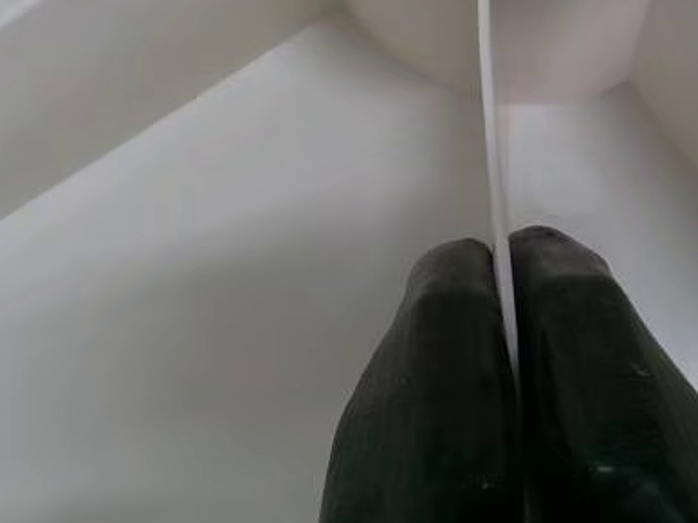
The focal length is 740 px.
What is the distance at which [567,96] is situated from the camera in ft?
0.38

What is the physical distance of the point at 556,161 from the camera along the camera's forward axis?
0.375 ft

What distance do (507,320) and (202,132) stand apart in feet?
0.27

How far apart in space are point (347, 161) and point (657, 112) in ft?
0.18

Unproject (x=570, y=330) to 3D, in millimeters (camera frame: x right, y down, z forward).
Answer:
(20, 6, 66)

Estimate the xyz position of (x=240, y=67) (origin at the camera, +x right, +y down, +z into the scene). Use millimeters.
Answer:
(-19, -36, 135)

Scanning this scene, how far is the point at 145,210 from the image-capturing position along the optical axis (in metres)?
0.14

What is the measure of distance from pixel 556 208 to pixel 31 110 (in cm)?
8.1

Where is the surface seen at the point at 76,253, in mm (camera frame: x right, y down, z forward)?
(-49, -2, 140)

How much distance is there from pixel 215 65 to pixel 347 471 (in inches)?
3.56

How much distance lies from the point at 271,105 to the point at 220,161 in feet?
0.05

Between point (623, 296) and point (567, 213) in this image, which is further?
point (567, 213)

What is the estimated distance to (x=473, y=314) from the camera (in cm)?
6.8

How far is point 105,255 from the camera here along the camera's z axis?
0.457ft

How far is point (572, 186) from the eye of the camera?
112 mm

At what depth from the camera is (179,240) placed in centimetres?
13.8

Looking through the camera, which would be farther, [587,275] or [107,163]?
[107,163]

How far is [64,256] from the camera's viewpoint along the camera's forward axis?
0.14 meters

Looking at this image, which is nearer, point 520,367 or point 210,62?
point 520,367

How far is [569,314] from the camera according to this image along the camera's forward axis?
6.8 centimetres
